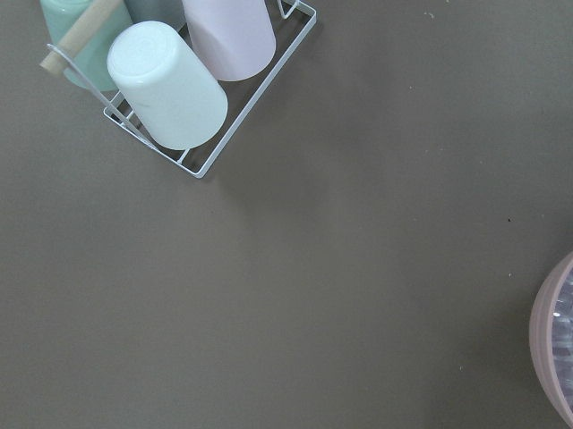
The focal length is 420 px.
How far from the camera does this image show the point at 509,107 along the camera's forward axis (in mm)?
436

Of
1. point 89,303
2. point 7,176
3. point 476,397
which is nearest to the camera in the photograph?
point 476,397

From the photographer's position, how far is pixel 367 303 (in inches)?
15.98

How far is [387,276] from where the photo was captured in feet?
1.345

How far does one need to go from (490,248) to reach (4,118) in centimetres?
54.6

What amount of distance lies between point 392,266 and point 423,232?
0.047m

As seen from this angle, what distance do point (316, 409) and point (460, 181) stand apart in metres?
0.265

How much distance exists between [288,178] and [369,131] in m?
0.099

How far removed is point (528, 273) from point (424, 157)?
0.492 feet

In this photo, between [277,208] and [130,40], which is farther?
[277,208]

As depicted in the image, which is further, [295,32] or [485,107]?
[295,32]

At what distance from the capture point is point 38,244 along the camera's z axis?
44.1 centimetres

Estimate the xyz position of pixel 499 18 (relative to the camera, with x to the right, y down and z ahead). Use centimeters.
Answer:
(23.4, -22.0, 45.8)

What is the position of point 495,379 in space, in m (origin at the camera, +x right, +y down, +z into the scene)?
(0.193, 0.151, 0.384)

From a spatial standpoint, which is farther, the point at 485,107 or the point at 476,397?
the point at 485,107

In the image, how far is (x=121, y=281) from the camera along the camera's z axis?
0.427 metres

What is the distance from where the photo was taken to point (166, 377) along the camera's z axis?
0.405 m

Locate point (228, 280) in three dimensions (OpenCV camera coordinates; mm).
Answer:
(-59, 64, 420)

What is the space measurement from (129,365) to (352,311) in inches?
8.86

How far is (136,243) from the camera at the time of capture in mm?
434

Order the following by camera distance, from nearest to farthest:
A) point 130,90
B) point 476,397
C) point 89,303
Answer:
point 130,90, point 476,397, point 89,303

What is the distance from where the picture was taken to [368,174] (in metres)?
0.432

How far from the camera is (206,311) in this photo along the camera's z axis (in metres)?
0.415
